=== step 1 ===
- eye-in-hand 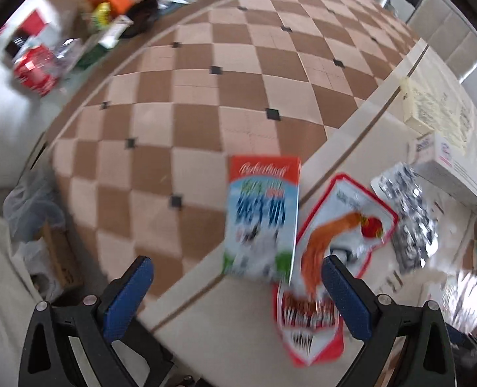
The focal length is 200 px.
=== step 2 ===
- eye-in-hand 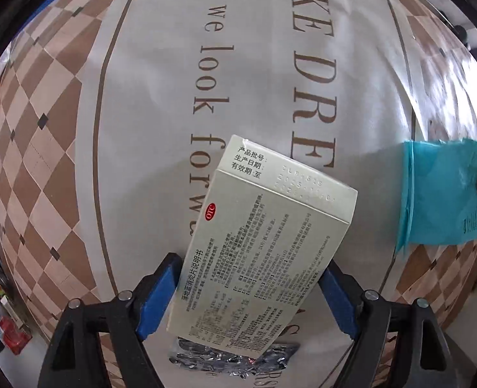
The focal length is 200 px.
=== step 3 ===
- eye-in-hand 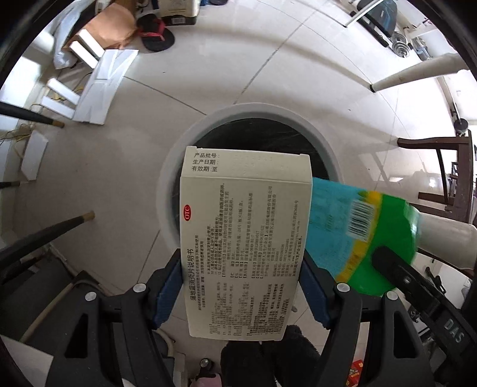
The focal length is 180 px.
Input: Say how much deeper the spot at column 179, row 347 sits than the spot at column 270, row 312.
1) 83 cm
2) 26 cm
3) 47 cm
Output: 3)
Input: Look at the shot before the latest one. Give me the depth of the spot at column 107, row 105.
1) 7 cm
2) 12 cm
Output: 2)
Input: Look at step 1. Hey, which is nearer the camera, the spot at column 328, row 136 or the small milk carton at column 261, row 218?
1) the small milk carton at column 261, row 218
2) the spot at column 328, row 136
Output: 1)
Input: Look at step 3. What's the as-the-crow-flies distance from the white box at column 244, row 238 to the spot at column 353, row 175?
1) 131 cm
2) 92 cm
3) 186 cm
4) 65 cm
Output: 4)
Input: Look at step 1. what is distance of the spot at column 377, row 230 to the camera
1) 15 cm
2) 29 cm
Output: 1)
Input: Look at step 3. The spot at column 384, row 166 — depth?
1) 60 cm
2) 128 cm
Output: 1)
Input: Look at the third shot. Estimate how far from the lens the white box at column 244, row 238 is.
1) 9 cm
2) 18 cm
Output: 1)
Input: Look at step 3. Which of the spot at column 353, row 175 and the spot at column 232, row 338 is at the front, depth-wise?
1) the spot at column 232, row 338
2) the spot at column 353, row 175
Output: 1)
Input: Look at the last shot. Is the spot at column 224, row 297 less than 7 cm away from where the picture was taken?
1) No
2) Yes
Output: 1)
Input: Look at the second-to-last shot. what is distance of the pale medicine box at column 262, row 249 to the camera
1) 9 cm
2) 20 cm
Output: 1)
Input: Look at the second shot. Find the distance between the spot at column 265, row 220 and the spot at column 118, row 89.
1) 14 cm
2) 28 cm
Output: 1)
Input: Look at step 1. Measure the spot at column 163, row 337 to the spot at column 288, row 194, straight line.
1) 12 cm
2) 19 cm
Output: 2)
